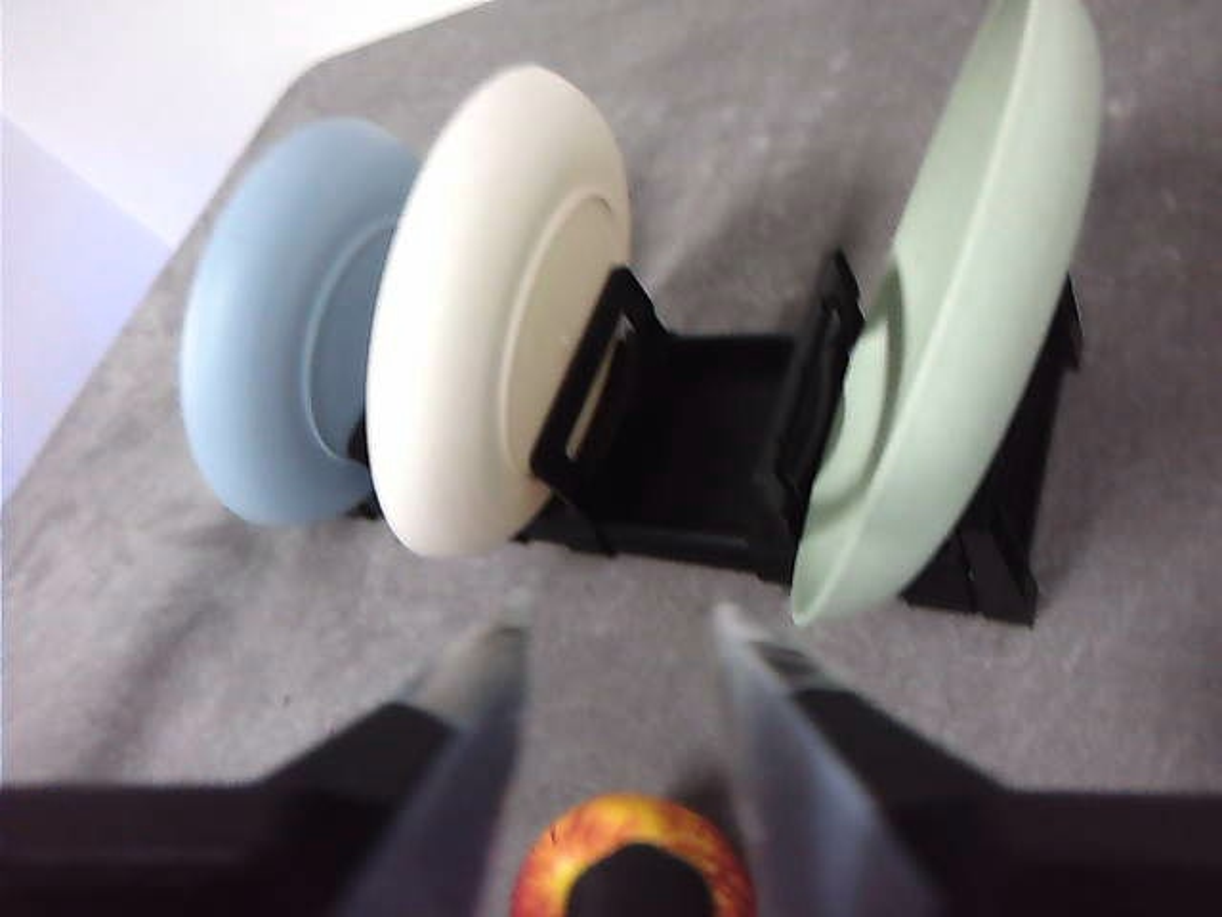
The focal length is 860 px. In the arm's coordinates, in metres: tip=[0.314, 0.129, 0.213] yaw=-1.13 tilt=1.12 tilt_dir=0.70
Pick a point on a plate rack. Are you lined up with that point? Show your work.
Plate rack: at (705, 449)
Going straight down, the gripper lands at: (906, 897)
Offset right in the image ≈ -0.051 m
Offset up in the image ≈ 0.188 m
Image right, in the arm's axes = (cos(yaw), sin(yaw)) = (cos(-1.13), sin(-1.13)) = (0.427, -0.904)
Image up, in the arm's axes = (-sin(yaw), cos(yaw)) = (0.904, 0.427)
Move = offset right × image right + offset up × image up = -0.051 × (0.427, -0.904) + 0.188 × (0.904, 0.427) = (0.148, 0.126) m
New position = tip + move = (0.314, 0.129) + (0.148, 0.126) = (0.462, 0.255) m
Distance to move = √(0.148² + 0.126²) = 0.194 m
Lined up (within 0.02 m)? 0.194 ≥ 0.02, so no
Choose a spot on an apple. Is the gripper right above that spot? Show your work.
Apple: at (627, 820)
Going straight down, the gripper lands at: (906, 897)
Offset right in the image ≈ -0.068 m
Offset up in the image ≈ 0.015 m
Image right, in the arm's axes = (cos(yaw), sin(yaw)) = (cos(-1.13), sin(-1.13)) = (0.427, -0.904)
Image up, in the arm's axes = (-sin(yaw), cos(yaw)) = (0.904, 0.427)
Move = offset right × image right + offset up × image up = -0.068 × (0.427, -0.904) + 0.015 × (0.904, 0.427) = (-0.015, 0.068) m
New position = tip + move = (0.314, 0.129) + (-0.015, 0.068) = (0.299, 0.197) m
Distance to move = √((-0.015)² + 0.068²) = 0.070 m
Lined up (within 0.02 m)? 0.070 ≥ 0.02, so no
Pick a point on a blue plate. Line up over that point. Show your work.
Blue plate: at (268, 381)
Going straight down, the gripper lands at: (906, 897)
Offset right in the image ≈ -0.199 m
Offset up in the image ≈ 0.188 m
Image right, in the arm's axes = (cos(yaw), sin(yaw)) = (cos(-1.13), sin(-1.13)) = (0.427, -0.904)
Image up, in the arm's axes = (-sin(yaw), cos(yaw)) = (0.904, 0.427)
Move = offset right × image right + offset up × image up = -0.199 × (0.427, -0.904) + 0.188 × (0.904, 0.427) = (0.085, 0.260) m
New position = tip + move = (0.314, 0.129) + (0.085, 0.260) = (0.399, 0.389) m
Distance to move = √(0.085² + 0.260²) = 0.274 m
Lined up before the move (within 0.02 m)? 0.274 ≥ 0.02, so no
